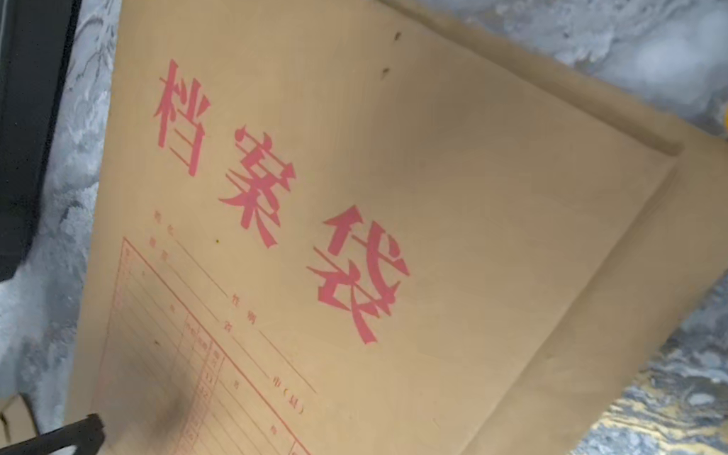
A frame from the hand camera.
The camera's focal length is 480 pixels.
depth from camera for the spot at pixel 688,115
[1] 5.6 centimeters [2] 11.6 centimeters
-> [2] 11.6 centimeters
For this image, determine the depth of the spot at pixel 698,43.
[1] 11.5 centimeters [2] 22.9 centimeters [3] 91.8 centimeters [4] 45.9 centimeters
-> [1] 11.5 centimeters
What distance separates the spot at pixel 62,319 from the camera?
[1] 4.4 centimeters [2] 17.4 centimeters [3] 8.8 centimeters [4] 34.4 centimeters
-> [4] 34.4 centimeters
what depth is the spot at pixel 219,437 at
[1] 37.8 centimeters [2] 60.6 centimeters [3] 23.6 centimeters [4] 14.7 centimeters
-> [3] 23.6 centimeters
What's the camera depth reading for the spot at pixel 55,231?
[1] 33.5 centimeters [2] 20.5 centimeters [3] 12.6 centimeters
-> [1] 33.5 centimeters
